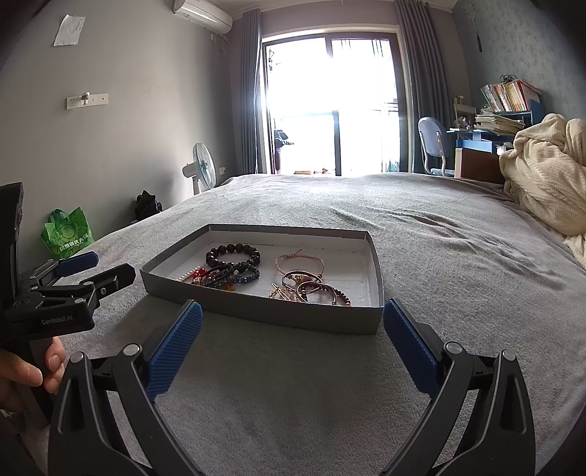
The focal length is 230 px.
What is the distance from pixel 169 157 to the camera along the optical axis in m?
1.638

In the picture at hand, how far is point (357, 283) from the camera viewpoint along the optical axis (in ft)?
0.898

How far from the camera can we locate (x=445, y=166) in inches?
45.86

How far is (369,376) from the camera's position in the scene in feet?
0.490

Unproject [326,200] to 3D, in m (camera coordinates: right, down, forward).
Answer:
(0.110, -0.120, 0.662)

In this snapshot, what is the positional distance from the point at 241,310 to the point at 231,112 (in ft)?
9.206

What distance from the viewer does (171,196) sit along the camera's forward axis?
172.3cm

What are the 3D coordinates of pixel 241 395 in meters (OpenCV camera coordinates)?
(-0.037, 0.118, 0.139)

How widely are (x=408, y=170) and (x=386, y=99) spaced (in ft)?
2.870

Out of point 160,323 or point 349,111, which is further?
point 349,111

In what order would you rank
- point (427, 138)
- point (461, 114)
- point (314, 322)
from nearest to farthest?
point (314, 322) → point (427, 138) → point (461, 114)

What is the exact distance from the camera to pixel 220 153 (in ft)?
7.626

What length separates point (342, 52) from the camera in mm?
1991

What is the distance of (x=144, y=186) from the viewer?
1.439m

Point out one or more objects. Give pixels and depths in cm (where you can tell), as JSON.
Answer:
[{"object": "black bead bracelet", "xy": [231, 248]}, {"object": "bright balcony door", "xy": [329, 106], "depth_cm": 243.0}, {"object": "cream blanket", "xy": [545, 171]}, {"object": "pink cord bracelet", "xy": [299, 262]}, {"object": "green bag", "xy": [67, 230]}, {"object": "shallow grey cardboard tray", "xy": [256, 314], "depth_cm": 21.3}]

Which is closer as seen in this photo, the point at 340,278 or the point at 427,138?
the point at 340,278

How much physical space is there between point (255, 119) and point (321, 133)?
0.874 metres

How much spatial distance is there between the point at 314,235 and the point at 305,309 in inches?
7.43
